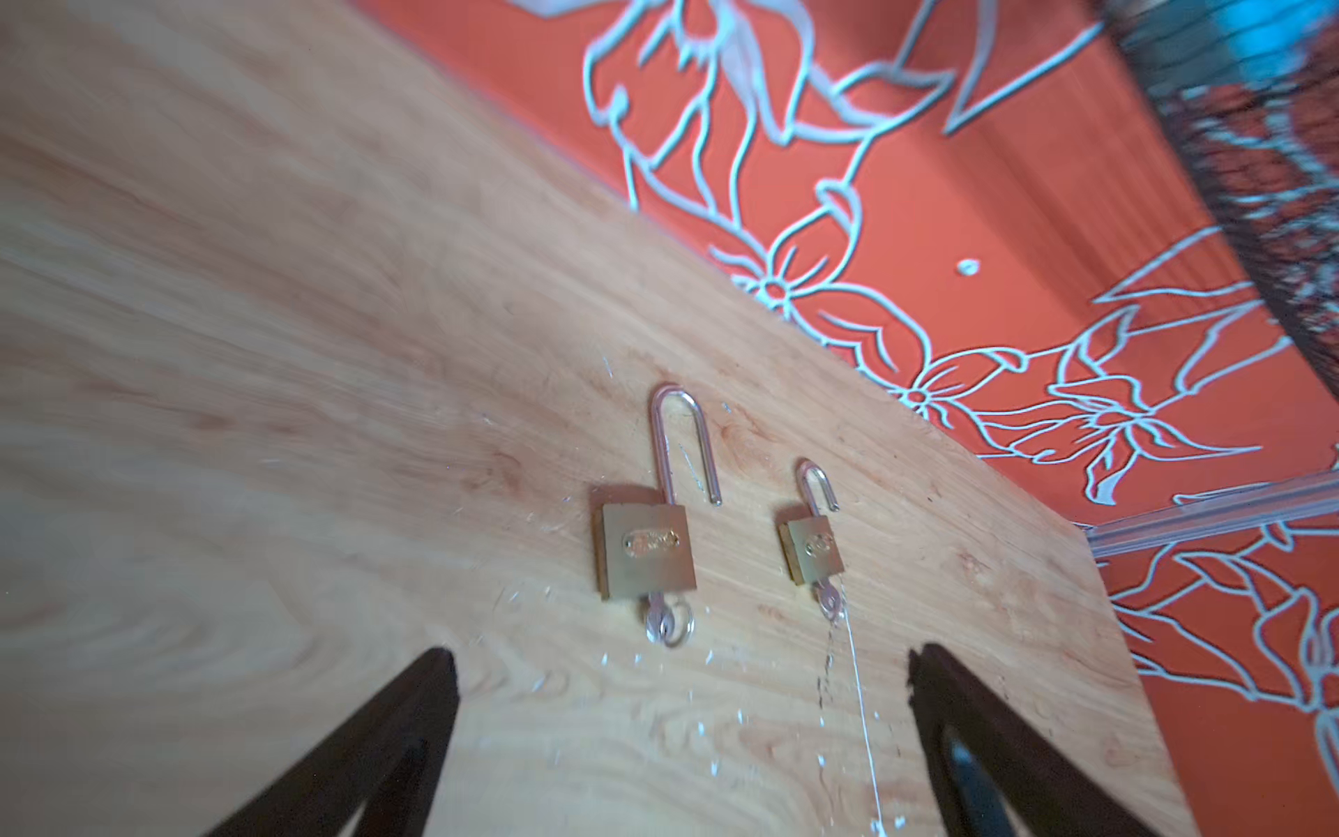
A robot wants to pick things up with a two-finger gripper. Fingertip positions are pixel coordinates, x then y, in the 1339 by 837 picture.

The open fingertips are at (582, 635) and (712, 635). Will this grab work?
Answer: No

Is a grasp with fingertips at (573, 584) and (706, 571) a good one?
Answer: Yes

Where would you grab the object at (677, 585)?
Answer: [[578, 573], [701, 564]]

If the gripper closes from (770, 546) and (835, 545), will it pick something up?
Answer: Yes

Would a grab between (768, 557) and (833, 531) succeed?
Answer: Yes

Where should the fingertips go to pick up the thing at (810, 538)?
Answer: [[772, 507], [845, 621]]

